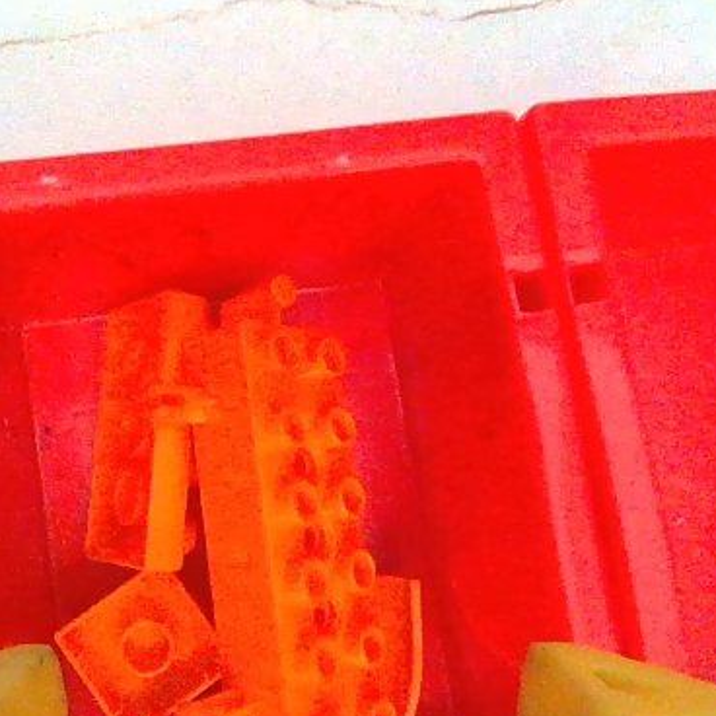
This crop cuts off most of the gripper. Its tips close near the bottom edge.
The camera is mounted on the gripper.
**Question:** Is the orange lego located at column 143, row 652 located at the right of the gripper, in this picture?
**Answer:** No.

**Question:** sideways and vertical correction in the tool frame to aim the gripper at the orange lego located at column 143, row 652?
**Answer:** Left by 33 mm and down by 55 mm.

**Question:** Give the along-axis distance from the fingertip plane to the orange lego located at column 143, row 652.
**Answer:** 62 mm.

